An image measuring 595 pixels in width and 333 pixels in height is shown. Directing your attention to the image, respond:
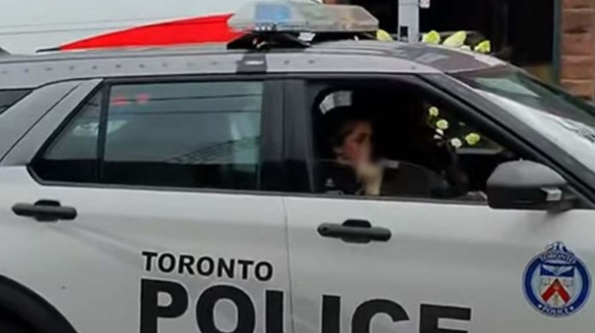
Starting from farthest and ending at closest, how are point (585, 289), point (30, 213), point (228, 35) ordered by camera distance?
point (228, 35), point (30, 213), point (585, 289)

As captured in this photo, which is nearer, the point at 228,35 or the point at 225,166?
the point at 225,166

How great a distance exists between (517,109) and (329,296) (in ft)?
2.92

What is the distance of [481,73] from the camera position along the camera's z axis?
3631 mm

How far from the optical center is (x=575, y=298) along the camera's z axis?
10.2 ft

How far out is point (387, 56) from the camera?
11.7ft

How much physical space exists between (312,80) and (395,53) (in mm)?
322

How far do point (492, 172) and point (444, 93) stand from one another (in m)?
0.31

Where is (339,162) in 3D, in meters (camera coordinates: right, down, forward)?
(0.15, -0.01, 3.56)

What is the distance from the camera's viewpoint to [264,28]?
148 inches

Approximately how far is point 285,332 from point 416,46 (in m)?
1.21

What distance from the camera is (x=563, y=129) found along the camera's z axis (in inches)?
133

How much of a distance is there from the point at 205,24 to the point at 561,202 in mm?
5022

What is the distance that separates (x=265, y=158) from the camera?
3.52m

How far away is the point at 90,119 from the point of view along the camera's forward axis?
376 centimetres

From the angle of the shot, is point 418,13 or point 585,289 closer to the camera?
point 585,289

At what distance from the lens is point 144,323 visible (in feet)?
11.9

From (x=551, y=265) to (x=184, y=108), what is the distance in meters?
1.44

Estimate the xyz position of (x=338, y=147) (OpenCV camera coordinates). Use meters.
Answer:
(0.14, -0.07, 3.58)

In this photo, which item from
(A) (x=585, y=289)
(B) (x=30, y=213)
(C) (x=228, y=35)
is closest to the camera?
(A) (x=585, y=289)

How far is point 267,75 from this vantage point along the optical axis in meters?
3.59

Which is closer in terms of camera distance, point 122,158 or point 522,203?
point 522,203

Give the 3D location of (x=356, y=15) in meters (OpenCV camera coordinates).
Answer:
(0.26, -0.66, 4.34)
